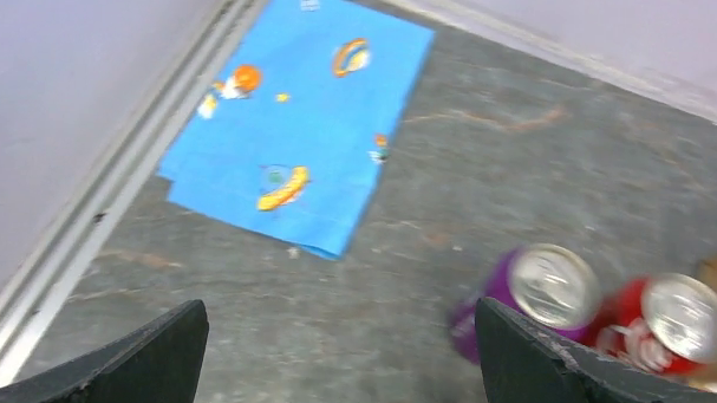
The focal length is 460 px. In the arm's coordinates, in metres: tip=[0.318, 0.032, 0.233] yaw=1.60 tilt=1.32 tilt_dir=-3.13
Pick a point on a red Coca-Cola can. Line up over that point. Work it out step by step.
Red Coca-Cola can: at (658, 324)
Spot straight below the gripper: (314, 399)
Gap right in the picture ≈ 0.201 m
Gap up in the picture ≈ 0.029 m
Picture right, in the arm's axes = (cos(yaw), sin(yaw)) = (cos(1.60), sin(1.60)) = (-0.029, 1.000)
Picture up, in the arm's axes = (-sin(yaw), cos(yaw)) = (-1.000, -0.029)
Move = gap right × picture right + gap up × picture up = 0.201 × (-0.029, 1.000) + 0.029 × (-1.000, -0.029) = (-0.035, 0.200) m
Target = tip + move = (0.318, 0.032) + (-0.035, 0.200) = (0.283, 0.232) m
Distance to move = √((-0.035)² + 0.200²) = 0.203 m
Lined up to begin with (within 0.02 m)? 0.203 ≥ 0.02, so no
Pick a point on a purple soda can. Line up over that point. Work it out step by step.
Purple soda can: at (542, 280)
Spot straight below the gripper: (314, 399)
Gap right in the picture ≈ 0.133 m
Gap up in the picture ≈ 0.055 m
Picture right, in the arm's axes = (cos(yaw), sin(yaw)) = (cos(1.60), sin(1.60)) = (-0.029, 1.000)
Picture up, in the arm's axes = (-sin(yaw), cos(yaw)) = (-1.000, -0.029)
Move = gap right × picture right + gap up × picture up = 0.133 × (-0.029, 1.000) + 0.055 × (-1.000, -0.029) = (-0.059, 0.131) m
Target = tip + move = (0.318, 0.032) + (-0.059, 0.131) = (0.259, 0.163) m
Distance to move = √((-0.059)² + 0.131²) = 0.144 m
Lined up to begin with (within 0.02 m)? 0.144 ≥ 0.02, so no
